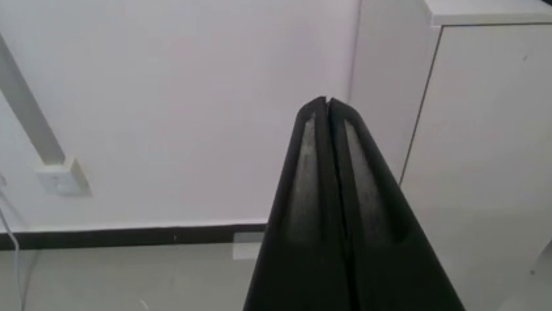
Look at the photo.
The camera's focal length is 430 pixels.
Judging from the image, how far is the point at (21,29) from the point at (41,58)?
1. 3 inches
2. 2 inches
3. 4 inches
2.
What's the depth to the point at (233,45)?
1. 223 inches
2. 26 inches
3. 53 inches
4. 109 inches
2.
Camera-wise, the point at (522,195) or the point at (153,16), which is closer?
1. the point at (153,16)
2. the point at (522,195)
2.
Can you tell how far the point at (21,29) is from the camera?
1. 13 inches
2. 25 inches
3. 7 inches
2.
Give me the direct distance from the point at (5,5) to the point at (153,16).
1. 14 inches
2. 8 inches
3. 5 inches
2.
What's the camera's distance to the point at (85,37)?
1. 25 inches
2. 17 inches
1.
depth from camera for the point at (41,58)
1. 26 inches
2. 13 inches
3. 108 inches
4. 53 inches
1.
